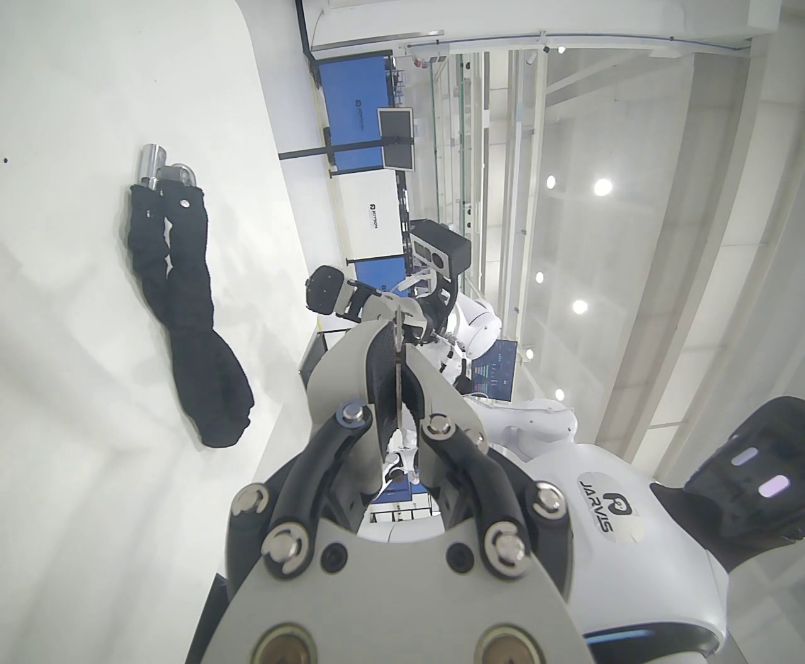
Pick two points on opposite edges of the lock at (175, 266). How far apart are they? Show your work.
Physical size ≈ 28.4 cm
Edges: (146, 145), (219, 448)
Size in the image = sqrt((219 - 146)^2 + (448 - 145)^2) = 312 px
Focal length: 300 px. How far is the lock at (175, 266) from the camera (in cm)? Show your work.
Distance from the camera = focal length * physical size / size in the image = 300 * 28.4 / 312 = 27.3 cm
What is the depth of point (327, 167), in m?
4.002
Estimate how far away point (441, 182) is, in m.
4.975
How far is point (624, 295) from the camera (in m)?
3.660
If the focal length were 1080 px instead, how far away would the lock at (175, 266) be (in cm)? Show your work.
Distance from the camera = focal length * physical size / size in the image = 1080 * 28.4 / 312 = 98.3 cm
